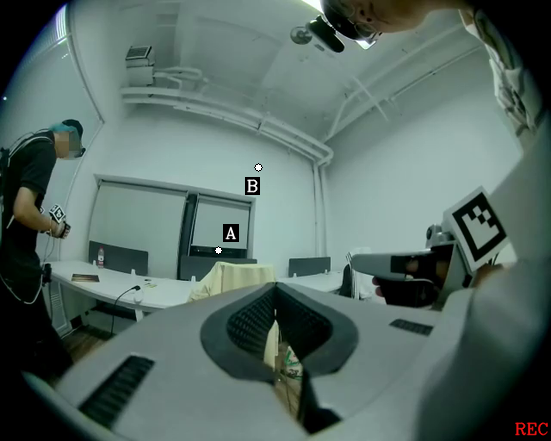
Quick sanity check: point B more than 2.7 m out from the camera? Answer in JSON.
{"answer": false}
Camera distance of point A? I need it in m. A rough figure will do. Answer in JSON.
{"answer_m": 1.5}
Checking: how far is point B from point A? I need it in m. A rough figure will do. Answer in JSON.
{"answer_m": 1.2}
